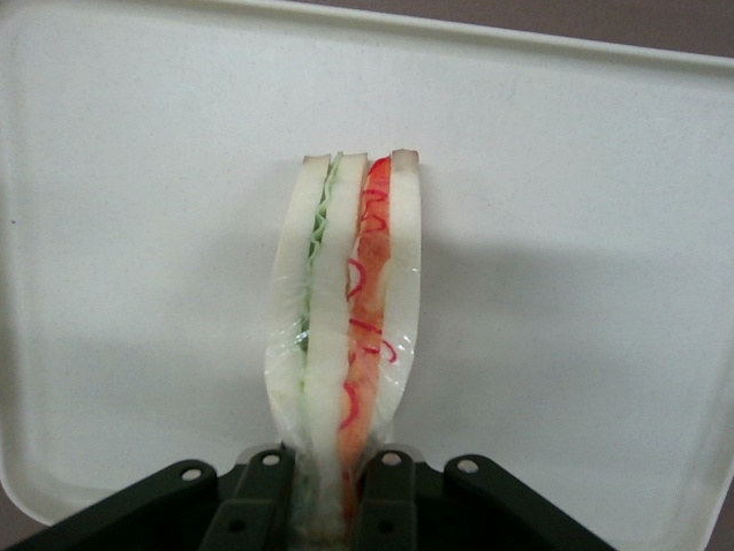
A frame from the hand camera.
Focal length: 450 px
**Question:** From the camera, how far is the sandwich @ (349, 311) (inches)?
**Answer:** Around 5.9 inches.

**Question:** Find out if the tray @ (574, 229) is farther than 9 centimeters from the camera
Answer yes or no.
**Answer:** Yes.

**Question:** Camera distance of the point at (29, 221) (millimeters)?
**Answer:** Around 210 millimeters.

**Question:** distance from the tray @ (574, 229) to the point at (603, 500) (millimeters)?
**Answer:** Around 155 millimeters.

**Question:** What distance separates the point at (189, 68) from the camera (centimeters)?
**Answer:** Around 19.3 centimeters.

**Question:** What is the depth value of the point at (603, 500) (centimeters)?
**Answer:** Around 24.4 centimeters.

